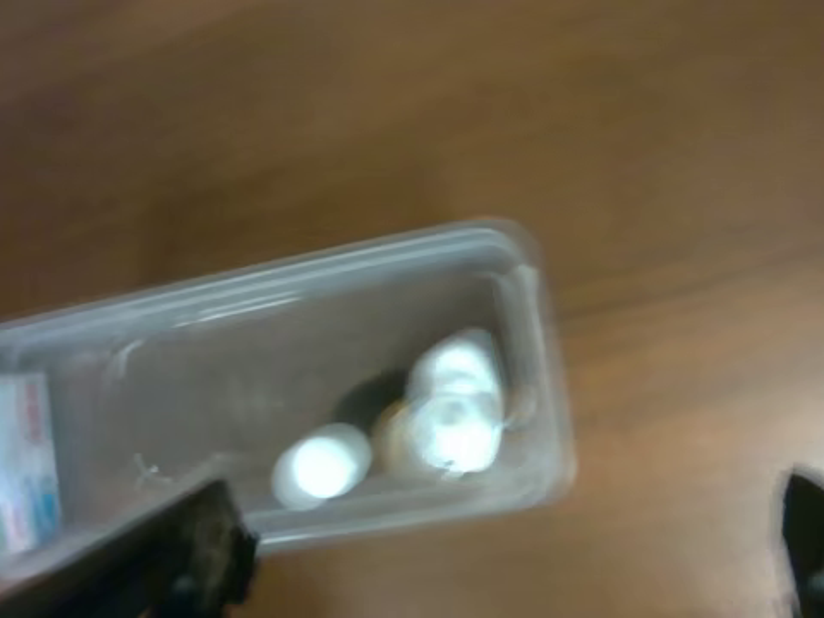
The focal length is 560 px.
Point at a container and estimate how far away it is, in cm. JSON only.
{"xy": [191, 371], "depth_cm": 38.2}
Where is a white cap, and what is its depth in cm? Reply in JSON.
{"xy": [321, 469], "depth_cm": 28.6}
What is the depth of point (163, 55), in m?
0.381
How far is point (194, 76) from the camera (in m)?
0.378
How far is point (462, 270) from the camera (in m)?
0.356
